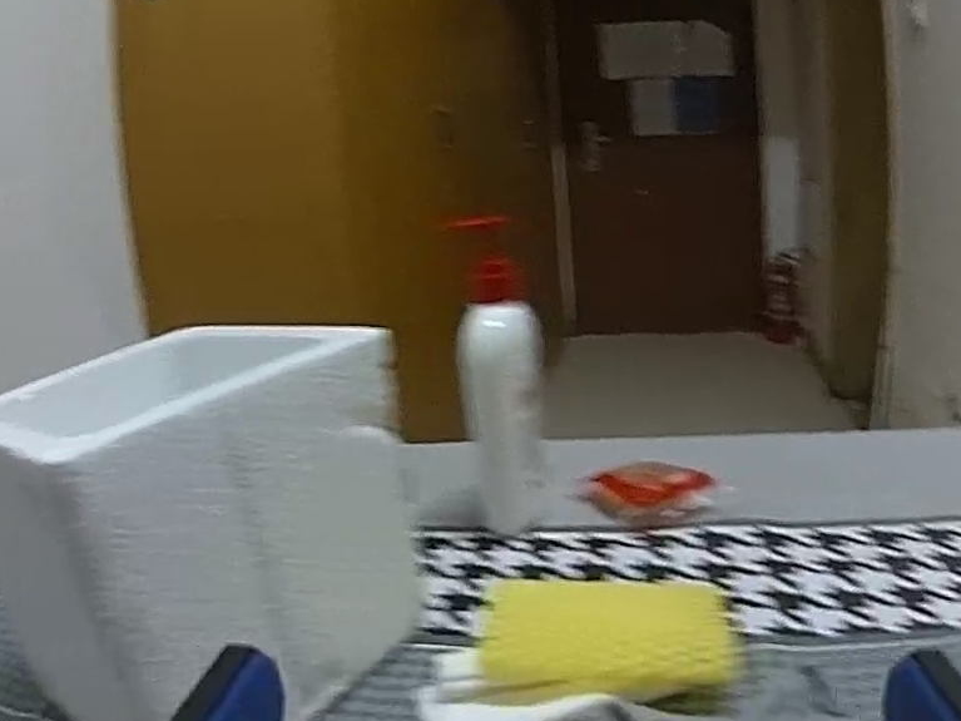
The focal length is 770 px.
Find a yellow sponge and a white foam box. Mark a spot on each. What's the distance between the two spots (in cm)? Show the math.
Yellow sponge: pixel (632, 638), depth ≈ 32.6 cm
White foam box: pixel (173, 497), depth ≈ 24.9 cm
Gap in the image plane ≈ 18.1 cm
Depth gap = 32.6 - 24.9 = 7.7 cm
Distance = √(gap in the image plane² + depth gap²) = √(18.1² + 7.7²) = 19.7 cm
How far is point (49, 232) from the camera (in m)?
1.243
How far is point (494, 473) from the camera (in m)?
0.473
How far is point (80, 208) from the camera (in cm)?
132.8
